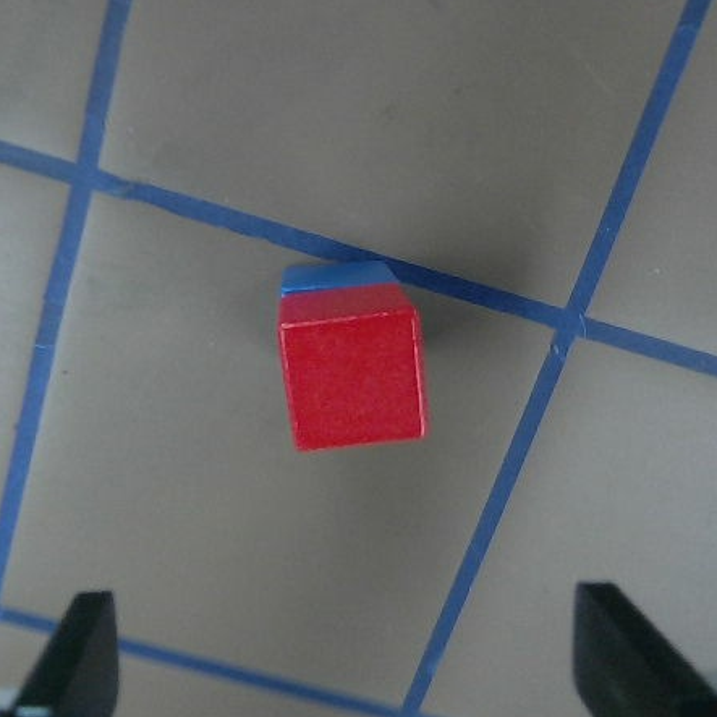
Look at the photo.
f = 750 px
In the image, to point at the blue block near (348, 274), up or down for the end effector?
Up
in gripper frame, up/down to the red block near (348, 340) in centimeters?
Up by 4.5cm
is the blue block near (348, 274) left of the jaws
Nope
